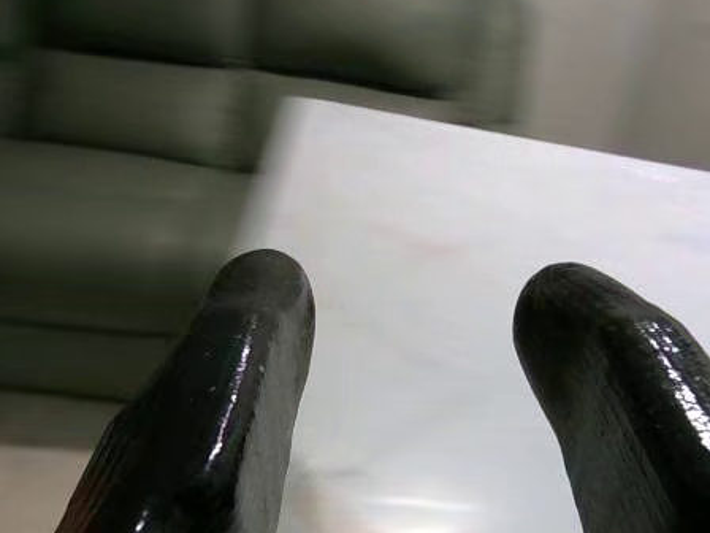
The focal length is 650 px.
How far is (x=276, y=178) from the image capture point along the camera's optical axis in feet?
1.775

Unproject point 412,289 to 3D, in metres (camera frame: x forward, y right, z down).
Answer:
(0.398, 0.036, 0.014)

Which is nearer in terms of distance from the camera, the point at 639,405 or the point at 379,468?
the point at 639,405

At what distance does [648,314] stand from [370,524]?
18.3cm

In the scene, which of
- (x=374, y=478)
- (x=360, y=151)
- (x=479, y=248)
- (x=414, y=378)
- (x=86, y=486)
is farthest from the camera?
(x=360, y=151)

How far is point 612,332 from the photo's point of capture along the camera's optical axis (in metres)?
0.075

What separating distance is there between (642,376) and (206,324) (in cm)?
4.8

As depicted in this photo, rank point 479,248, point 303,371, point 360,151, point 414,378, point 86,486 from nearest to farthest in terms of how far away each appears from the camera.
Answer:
point 86,486 < point 303,371 < point 414,378 < point 479,248 < point 360,151

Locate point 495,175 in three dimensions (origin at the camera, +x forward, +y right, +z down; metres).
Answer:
(0.788, 0.174, -0.113)

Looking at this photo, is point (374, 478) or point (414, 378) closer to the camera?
point (374, 478)

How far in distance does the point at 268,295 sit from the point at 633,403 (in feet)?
0.146

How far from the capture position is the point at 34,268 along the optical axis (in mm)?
965

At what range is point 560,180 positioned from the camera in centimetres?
81.4

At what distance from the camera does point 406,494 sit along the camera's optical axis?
25.0 cm

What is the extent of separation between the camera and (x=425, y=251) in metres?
0.449

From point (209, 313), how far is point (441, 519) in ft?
0.630

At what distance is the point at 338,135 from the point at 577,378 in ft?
2.457

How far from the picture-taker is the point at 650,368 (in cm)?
6.8

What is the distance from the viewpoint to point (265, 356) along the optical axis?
0.069 m

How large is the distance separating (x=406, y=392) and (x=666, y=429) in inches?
9.71

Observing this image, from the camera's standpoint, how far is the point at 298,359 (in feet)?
0.294

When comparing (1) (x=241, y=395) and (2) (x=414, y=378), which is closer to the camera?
(1) (x=241, y=395)

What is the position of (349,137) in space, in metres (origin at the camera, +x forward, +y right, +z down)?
(0.816, -0.007, -0.166)
